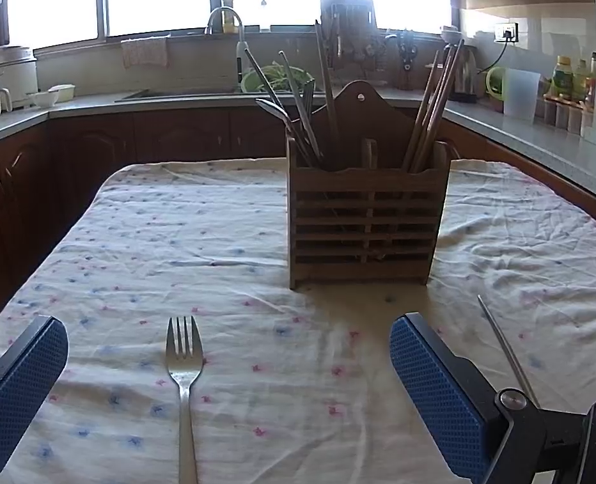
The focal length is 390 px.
Query: From where this photo was taken, how far away is the point at (139, 217)?
a) 49.6cm
b) 234.3cm
c) 107.8cm
d) 22.8cm
Result: a
Query: Seen from the camera, which is farther off, the point at (135, 332) or the point at (460, 26)?
a) the point at (135, 332)
b) the point at (460, 26)
Result: b
Query: I'm trying to tell which is farther from the camera, the point at (39, 246) or the point at (527, 252).
a) the point at (527, 252)
b) the point at (39, 246)
Result: b
Query: Report the depth value at the point at (199, 221).
a) 12.0cm
b) 24.3cm
c) 99.8cm
d) 49.3cm
Result: d
Query: Tell me the distance from the viewpoint to the point at (139, 186).
a) 28.4cm
b) 60.4cm
Result: b
